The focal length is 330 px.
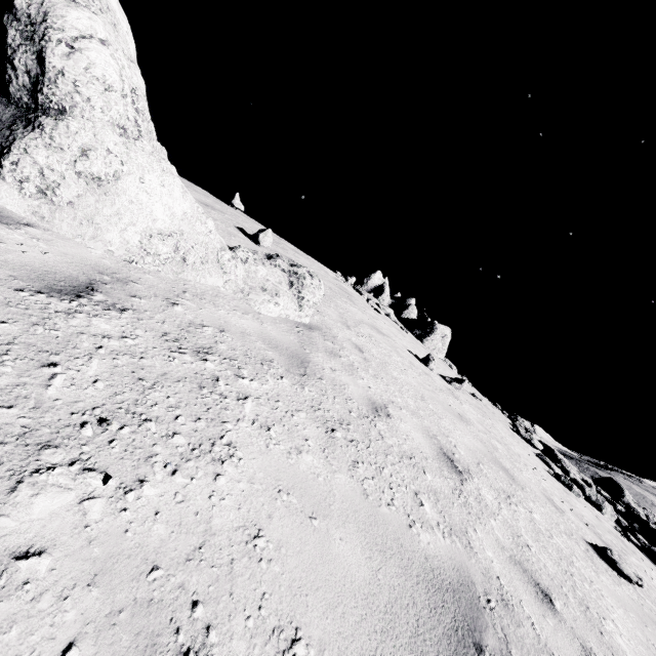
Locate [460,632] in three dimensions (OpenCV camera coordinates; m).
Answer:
(0.68, 1.55, 1.67)

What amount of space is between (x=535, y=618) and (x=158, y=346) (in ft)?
10.3

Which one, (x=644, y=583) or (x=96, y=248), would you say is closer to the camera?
(x=96, y=248)

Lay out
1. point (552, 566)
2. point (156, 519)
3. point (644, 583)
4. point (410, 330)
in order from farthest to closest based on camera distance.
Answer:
point (410, 330), point (644, 583), point (552, 566), point (156, 519)

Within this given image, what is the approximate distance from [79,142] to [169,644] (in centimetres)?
373

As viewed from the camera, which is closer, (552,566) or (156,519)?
(156,519)

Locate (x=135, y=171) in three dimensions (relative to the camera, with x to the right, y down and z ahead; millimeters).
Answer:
(-1964, -1597, 3352)

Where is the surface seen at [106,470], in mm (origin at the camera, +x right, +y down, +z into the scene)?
(-881, 568, 1303)

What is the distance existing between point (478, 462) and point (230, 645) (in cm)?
452

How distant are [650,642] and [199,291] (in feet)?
18.5

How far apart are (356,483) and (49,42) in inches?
172

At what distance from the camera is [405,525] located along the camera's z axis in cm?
221

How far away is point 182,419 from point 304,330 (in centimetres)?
345

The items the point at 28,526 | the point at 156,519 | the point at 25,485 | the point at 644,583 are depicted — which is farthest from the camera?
the point at 644,583

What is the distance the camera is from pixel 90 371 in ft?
5.68

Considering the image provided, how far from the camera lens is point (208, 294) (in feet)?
13.0

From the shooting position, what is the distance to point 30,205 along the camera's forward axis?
9.49ft

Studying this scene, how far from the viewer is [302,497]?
6.04 feet

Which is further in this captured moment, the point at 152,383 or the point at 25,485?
the point at 152,383

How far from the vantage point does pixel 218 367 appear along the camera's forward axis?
101 inches

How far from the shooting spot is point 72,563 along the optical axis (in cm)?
99

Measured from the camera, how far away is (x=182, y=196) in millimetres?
3793

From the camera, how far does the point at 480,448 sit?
5664 mm
